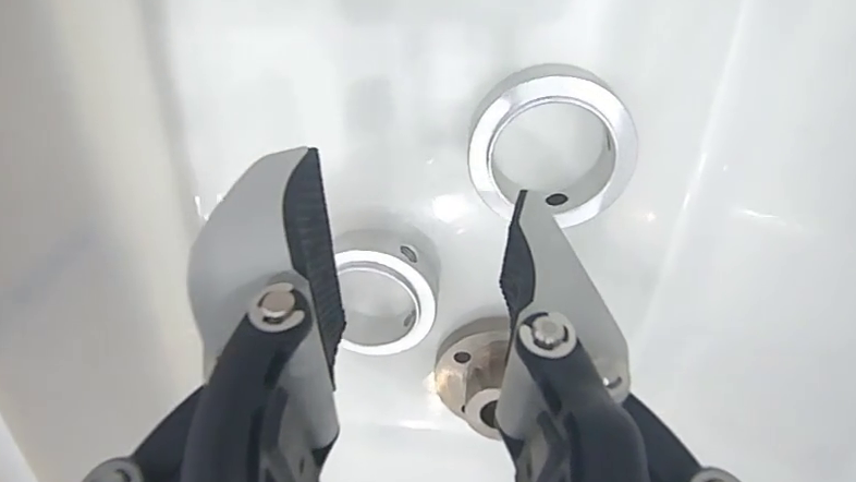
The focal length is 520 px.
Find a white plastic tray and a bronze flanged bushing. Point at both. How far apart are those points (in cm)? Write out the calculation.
White plastic tray: pixel (5, 113), depth ≈ 15.1 cm
Bronze flanged bushing: pixel (472, 375), depth ≈ 20.2 cm
Offset in the image plane ≈ 17.2 cm
Depth offset = 20.2 - 15.1 = 5.1 cm
Distance = √(offset in the image plane² + depth offset²) = √(17.2² + 5.1²) = 17.9 cm
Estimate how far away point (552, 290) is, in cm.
10.0
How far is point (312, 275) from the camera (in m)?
0.105
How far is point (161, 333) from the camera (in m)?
0.218
